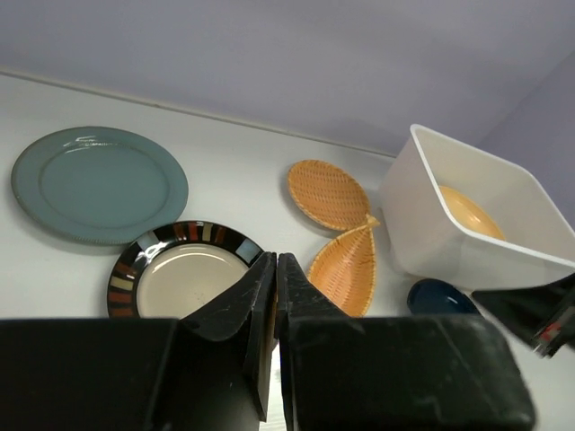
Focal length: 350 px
Which has more distance from the camera: pixel (499, 302) or pixel (499, 131)?
pixel (499, 131)
What's the straight distance from the cream plate near (181, 279) over to pixel (499, 131)? Measure in metres. No need to be exact. Number only.
0.89
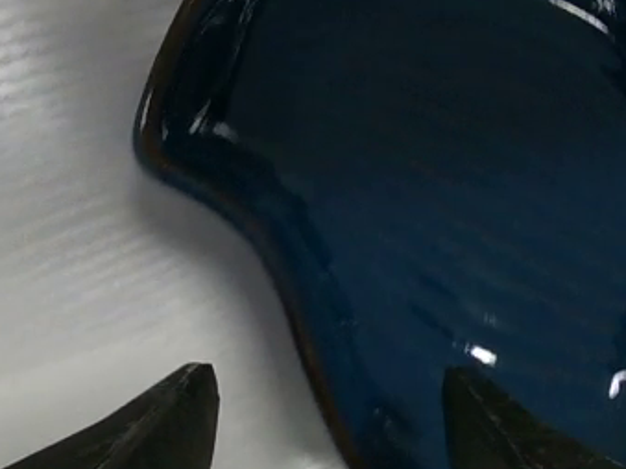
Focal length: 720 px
What's the straight distance from the glossy dark blue leaf-shaped plate near (534, 161) over to pixel (8, 423)? Measure in metres. No need to be exact. Number only.
0.14
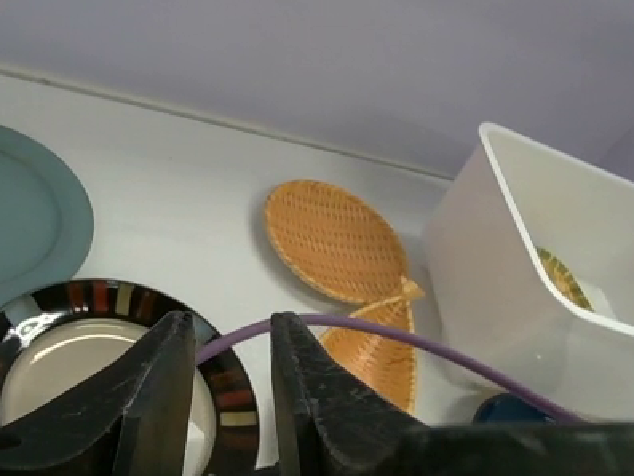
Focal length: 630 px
What's the straight distance from pixel (241, 467) over to the dark-rimmed plate near (98, 341)? Measure in metres. No need to be exact. Number only.
0.15
